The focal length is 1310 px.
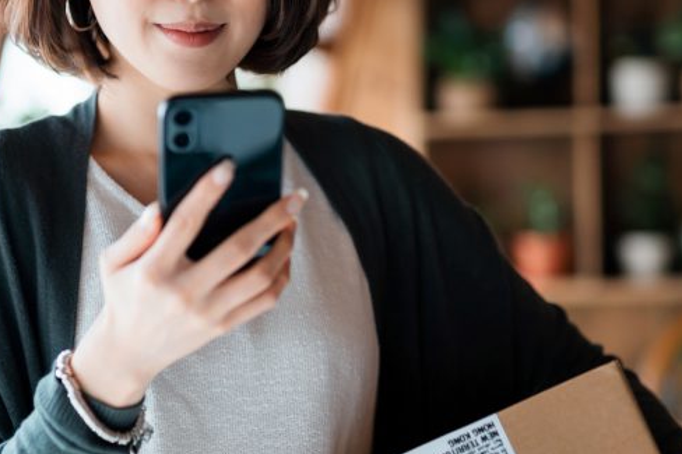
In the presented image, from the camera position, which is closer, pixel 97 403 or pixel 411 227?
pixel 97 403

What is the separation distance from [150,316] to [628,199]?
158 inches

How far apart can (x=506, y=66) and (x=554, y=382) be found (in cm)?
357

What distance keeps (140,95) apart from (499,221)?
379cm

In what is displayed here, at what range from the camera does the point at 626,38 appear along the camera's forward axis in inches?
180

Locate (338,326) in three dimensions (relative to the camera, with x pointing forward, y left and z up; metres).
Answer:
(1.06, 0.00, -0.08)

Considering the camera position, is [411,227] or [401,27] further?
[401,27]

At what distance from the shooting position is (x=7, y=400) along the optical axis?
946 millimetres

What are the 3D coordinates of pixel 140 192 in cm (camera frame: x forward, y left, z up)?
(107, 17, 3)

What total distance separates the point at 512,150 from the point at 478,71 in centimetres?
40

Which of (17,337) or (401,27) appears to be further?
(401,27)

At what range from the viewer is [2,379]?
3.09 feet

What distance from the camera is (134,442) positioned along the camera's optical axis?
2.86ft

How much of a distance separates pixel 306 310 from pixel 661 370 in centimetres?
311

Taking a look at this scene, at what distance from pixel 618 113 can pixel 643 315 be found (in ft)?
2.34

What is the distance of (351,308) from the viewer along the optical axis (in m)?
1.09

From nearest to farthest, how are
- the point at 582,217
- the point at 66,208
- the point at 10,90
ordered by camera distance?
the point at 66,208 → the point at 10,90 → the point at 582,217

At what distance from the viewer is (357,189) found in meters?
1.15

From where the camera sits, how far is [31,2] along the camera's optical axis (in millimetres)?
1054

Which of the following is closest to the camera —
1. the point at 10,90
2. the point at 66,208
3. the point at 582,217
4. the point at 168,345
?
the point at 168,345

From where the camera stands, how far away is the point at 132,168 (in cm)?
108

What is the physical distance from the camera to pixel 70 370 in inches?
33.6

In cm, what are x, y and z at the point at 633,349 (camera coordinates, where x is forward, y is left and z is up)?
(465, -102, -43)
